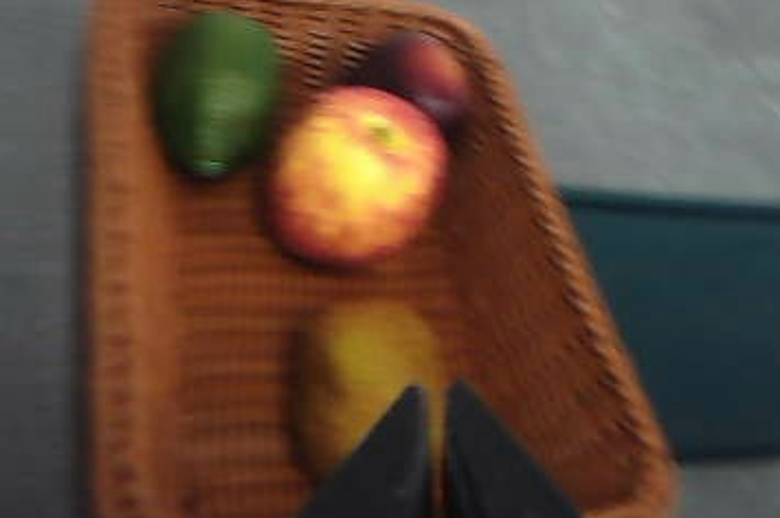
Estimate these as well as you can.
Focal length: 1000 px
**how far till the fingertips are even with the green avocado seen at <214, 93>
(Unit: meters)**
~0.291 meters.

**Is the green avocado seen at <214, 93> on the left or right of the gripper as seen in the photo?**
Left.

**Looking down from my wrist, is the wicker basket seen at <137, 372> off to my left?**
Yes.

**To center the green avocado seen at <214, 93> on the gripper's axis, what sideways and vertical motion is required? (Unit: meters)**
Left: 0.093 meters / down: 0.041 meters.

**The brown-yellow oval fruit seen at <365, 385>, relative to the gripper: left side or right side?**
Left.

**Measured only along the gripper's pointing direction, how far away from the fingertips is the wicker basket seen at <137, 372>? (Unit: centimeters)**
~16.1 centimeters.

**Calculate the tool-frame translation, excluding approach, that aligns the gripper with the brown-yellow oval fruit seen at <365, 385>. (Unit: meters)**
Left: 0.026 meters / down: 0.116 meters.

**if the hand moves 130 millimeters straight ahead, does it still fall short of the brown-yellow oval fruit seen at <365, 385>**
Yes.

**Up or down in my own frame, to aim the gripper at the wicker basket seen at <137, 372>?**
Down.

